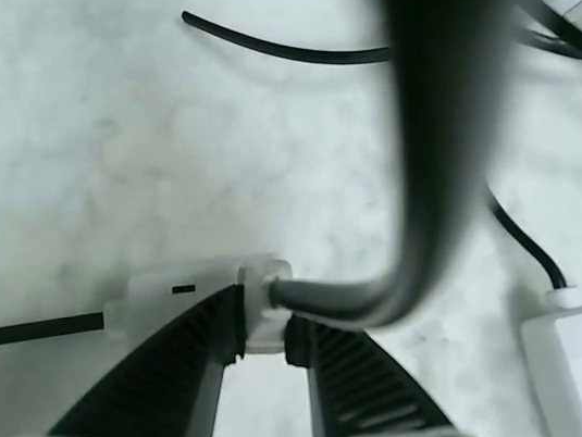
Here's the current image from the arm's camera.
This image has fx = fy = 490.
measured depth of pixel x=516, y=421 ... 16.5 centimeters
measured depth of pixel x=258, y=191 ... 17.4 centimeters
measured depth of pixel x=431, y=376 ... 16.6 centimeters
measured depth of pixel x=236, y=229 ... 17.0 centimeters
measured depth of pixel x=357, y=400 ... 8.9 centimeters
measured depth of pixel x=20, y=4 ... 18.2 centimeters
